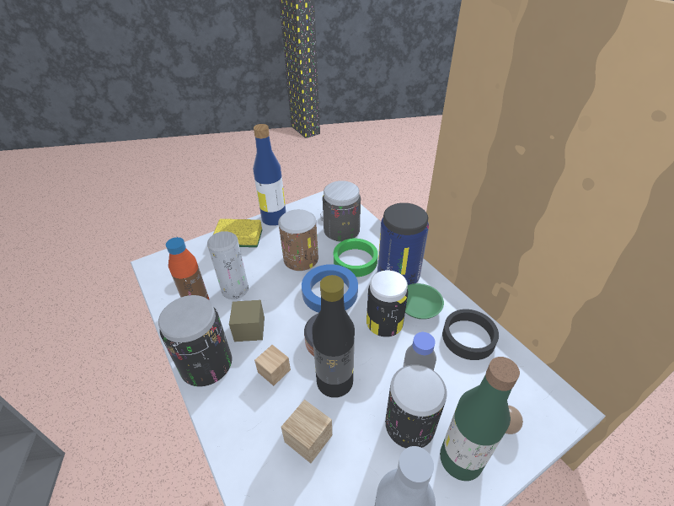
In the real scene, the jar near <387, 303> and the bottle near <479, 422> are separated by 24.8 cm, point to point.
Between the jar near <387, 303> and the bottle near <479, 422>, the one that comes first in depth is the bottle.
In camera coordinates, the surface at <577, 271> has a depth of 98.8 cm.
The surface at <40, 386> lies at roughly 149.8 cm from the camera.
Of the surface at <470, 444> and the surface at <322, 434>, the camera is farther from the surface at <322, 434>.
